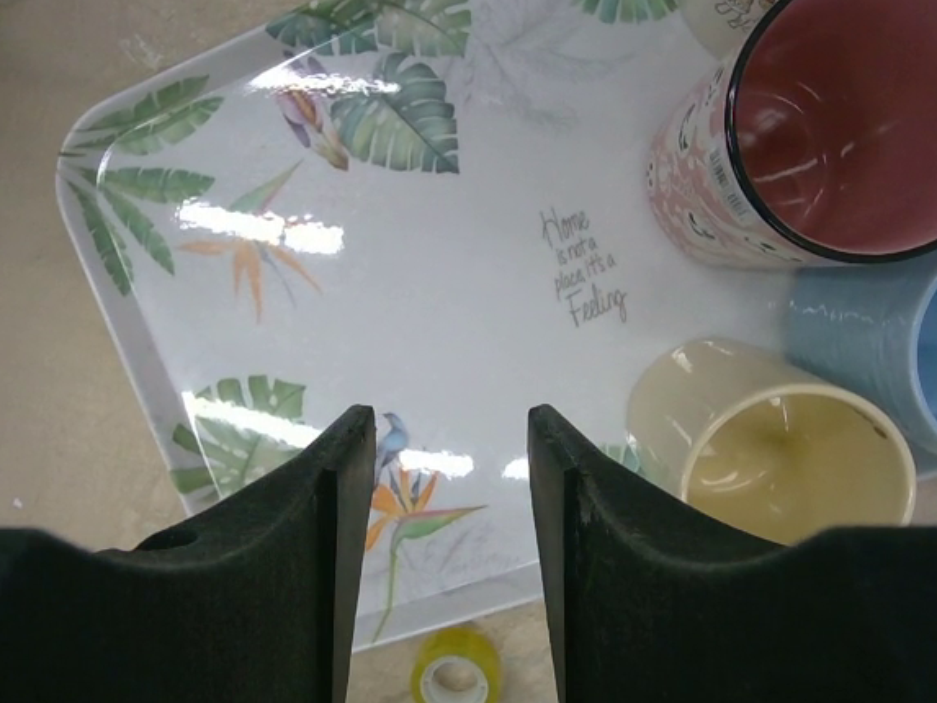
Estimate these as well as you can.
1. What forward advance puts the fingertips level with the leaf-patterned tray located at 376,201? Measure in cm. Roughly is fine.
17 cm
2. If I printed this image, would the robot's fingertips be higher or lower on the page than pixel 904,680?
Higher
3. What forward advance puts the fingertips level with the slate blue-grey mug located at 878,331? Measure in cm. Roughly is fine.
7 cm
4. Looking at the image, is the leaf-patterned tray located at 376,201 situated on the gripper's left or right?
Left
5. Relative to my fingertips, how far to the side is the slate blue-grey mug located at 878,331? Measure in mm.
157 mm to the right
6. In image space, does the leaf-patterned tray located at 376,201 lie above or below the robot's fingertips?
Above
